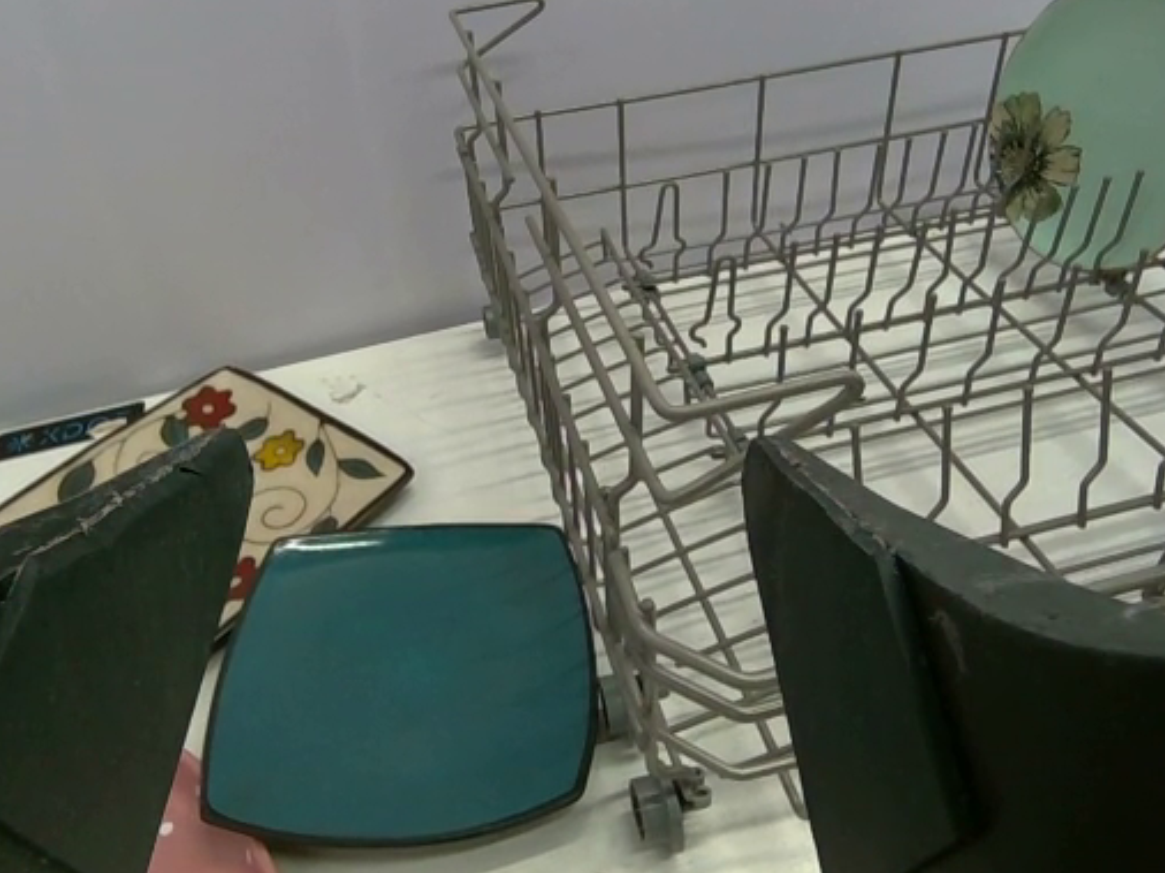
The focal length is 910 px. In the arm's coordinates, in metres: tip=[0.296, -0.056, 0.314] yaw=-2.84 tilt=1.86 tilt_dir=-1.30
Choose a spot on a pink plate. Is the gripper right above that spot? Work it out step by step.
Pink plate: at (201, 860)
Spot straight below the gripper: below the image
Offset right in the image ~ -0.167 m
Offset up in the image ~ 0.086 m
Image right, in the arm's axes = (cos(yaw), sin(yaw)) = (cos(-2.84), sin(-2.84)) = (-0.955, -0.297)
Image up, in the arm's axes = (-sin(yaw), cos(yaw)) = (0.297, -0.955)
Move = offset right * image right + offset up * image up = -0.167 * (-0.955, -0.297) + 0.086 * (0.297, -0.955) = (0.185, -0.033) m
New position = tip + move = (0.296, -0.056) + (0.185, -0.033) = (0.481, -0.089) m
Length of the move = sqrt(0.185**2 + (-0.033)**2) = 0.188 m
Lined up (within 0.02 m)? 0.188 >= 0.02, so no
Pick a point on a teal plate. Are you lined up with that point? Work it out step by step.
Teal plate: at (406, 701)
Spot straight below the gripper: below the image
Offset right in the image ~ -0.080 m
Offset up in the image ~ 0.153 m
Image right, in the arm's axes = (cos(yaw), sin(yaw)) = (cos(-2.84), sin(-2.84)) = (-0.955, -0.297)
Image up, in the arm's axes = (-sin(yaw), cos(yaw)) = (0.297, -0.955)
Move = offset right * image right + offset up * image up = -0.080 * (-0.955, -0.297) + 0.153 * (0.297, -0.955) = (0.122, -0.122) m
New position = tip + move = (0.296, -0.056) + (0.122, -0.122) = (0.418, -0.178) m
Length of the move = sqrt(0.122**2 + (-0.122)**2) = 0.173 m
Lined up (within 0.02 m)? 0.173 >= 0.02, so no
